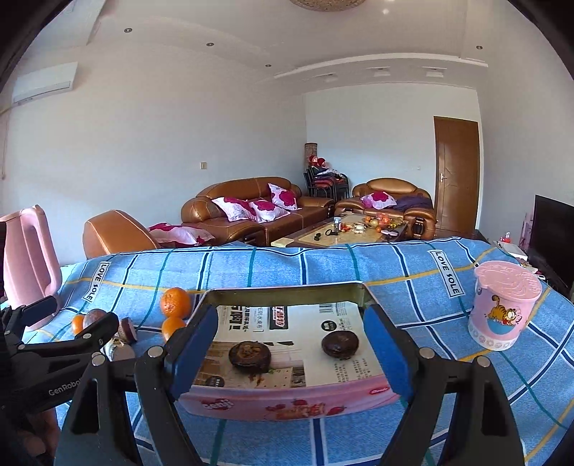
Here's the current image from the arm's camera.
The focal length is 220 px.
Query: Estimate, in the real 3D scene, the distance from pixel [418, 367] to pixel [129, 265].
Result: around 1.4ft
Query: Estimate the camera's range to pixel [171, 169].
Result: around 7.1ft
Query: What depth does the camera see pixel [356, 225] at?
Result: around 6.2ft
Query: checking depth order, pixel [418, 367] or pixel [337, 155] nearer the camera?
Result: pixel [418, 367]
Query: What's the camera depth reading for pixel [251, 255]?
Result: around 1.1ft
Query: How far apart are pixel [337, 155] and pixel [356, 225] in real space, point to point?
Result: around 9.1ft
